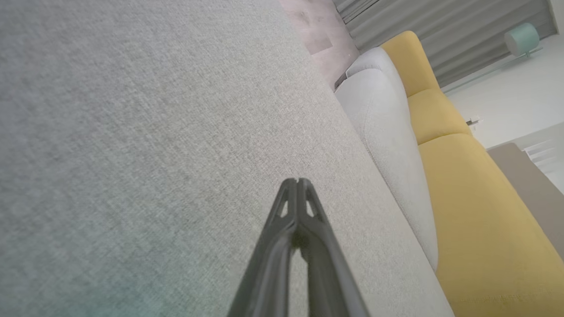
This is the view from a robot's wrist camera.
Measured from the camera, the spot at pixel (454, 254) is 78.8 centimeters away.
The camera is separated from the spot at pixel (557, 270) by 59.1 centimeters.
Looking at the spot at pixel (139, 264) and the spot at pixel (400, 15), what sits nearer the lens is the spot at pixel (139, 264).
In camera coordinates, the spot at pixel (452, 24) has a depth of 282.9 centimeters.
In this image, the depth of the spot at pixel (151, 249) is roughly 10.6 centimeters.
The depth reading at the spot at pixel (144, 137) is 12.1 centimeters.
